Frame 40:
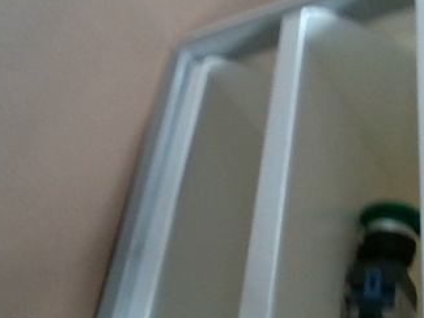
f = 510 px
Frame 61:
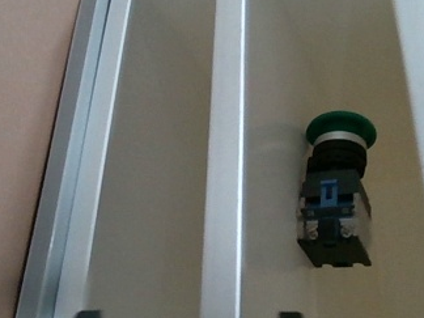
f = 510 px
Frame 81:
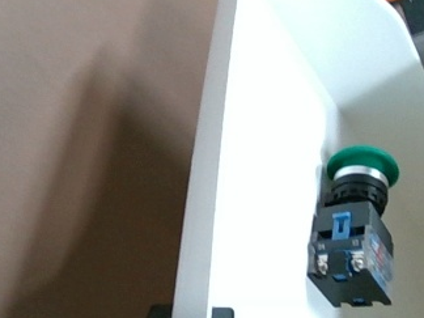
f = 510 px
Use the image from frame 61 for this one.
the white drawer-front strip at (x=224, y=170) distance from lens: 18 cm
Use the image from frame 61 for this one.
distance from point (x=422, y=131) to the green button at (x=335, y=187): 11 cm
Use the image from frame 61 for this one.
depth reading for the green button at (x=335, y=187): 25 cm
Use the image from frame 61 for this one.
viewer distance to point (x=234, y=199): 17 cm
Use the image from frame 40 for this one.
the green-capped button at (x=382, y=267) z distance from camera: 27 cm
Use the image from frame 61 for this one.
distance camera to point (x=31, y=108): 21 cm
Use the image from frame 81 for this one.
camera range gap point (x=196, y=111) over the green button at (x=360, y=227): 11 cm
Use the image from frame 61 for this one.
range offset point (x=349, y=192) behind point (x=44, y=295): 6 cm
